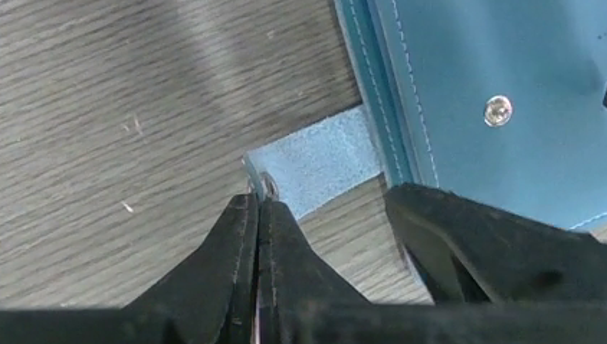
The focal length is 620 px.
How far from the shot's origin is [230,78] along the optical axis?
6.60 inches

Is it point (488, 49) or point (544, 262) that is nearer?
point (544, 262)

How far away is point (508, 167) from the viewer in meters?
0.181

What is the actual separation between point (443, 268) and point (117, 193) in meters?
0.087

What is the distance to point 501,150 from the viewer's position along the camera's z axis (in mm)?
178

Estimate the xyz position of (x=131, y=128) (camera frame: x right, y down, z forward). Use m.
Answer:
(-0.046, -0.012, 0.163)

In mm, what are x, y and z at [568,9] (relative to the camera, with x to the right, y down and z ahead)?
(72, -45, 172)

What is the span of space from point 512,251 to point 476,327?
0.247 feet

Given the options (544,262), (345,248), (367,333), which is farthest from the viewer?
(345,248)

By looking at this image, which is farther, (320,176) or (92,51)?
(320,176)

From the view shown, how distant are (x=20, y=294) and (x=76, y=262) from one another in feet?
0.055

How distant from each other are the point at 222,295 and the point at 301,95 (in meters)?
0.098

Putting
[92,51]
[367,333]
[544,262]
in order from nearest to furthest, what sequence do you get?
[367,333], [544,262], [92,51]

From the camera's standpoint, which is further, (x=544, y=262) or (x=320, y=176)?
(x=320, y=176)

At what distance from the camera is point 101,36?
0.502 feet

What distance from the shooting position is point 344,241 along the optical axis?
195 mm

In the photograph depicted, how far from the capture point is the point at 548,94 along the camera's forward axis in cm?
17.7

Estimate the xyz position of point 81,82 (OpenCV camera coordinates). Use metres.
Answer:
(-0.057, -0.023, 0.155)

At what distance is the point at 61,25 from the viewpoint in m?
0.149

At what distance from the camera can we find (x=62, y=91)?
154 millimetres

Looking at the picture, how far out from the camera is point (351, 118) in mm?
181
